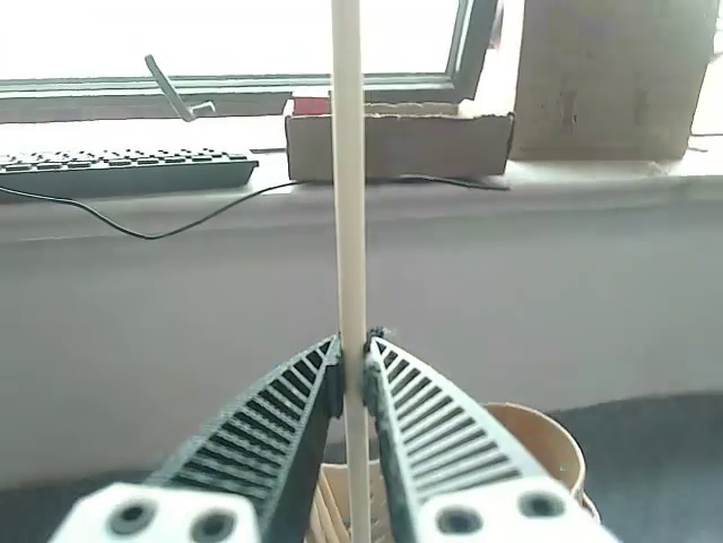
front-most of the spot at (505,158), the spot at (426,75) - The spot at (505,158).
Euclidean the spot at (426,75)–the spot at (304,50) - 204 mm.
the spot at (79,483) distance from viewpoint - 490 mm.
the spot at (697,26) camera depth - 474 mm.
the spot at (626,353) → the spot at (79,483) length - 583 mm.
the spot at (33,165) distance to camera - 379 mm.
